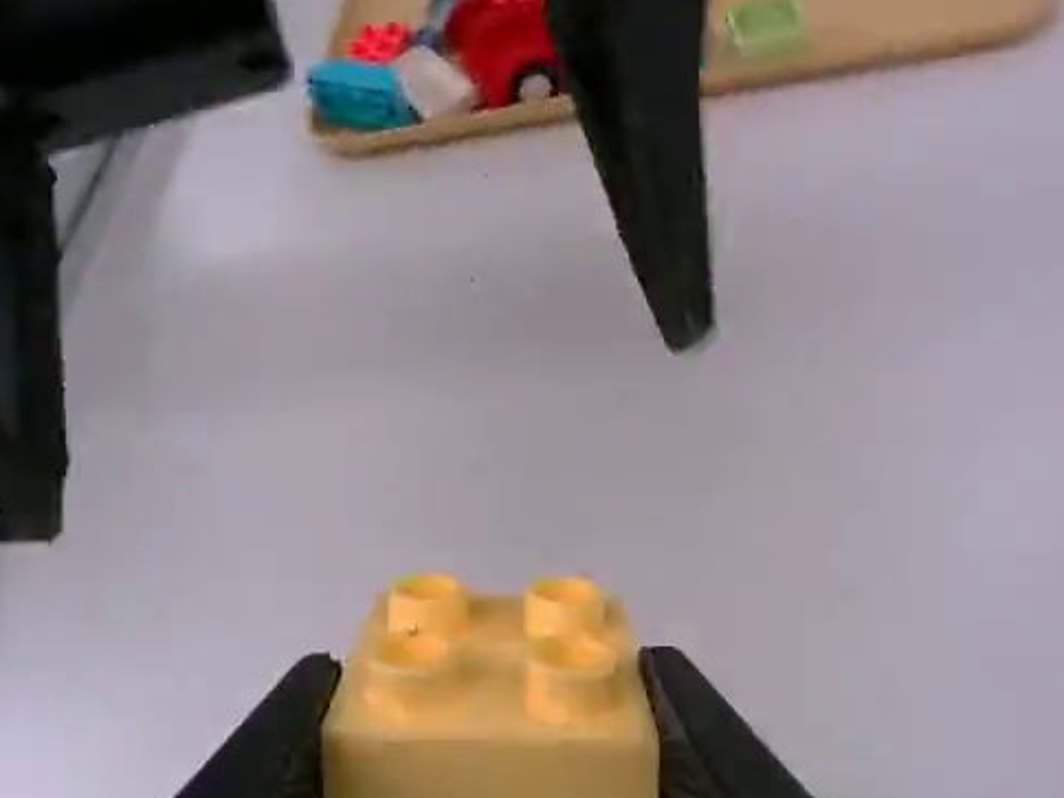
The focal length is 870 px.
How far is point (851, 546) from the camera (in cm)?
27.7
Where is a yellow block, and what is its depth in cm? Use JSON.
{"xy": [491, 746], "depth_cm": 7.9}
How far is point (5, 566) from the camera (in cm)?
36.7
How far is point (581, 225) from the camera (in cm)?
39.4
